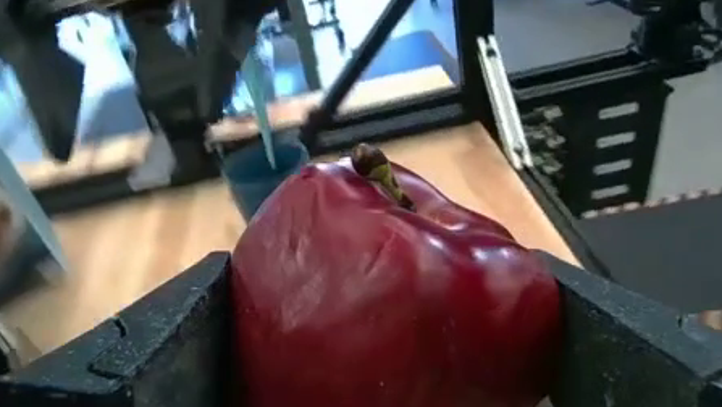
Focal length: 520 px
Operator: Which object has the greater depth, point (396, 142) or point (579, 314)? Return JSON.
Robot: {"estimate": "point (396, 142)"}
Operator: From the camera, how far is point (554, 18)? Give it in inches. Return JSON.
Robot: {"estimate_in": 117.4}
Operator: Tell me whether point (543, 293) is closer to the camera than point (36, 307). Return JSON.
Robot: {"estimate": true}
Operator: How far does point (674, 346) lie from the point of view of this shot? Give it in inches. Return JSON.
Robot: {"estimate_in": 2.7}
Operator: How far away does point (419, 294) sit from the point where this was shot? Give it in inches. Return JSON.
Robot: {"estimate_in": 3.1}
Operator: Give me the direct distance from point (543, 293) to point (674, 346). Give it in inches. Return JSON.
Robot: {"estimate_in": 0.9}
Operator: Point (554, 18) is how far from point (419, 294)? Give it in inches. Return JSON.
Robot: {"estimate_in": 129.0}
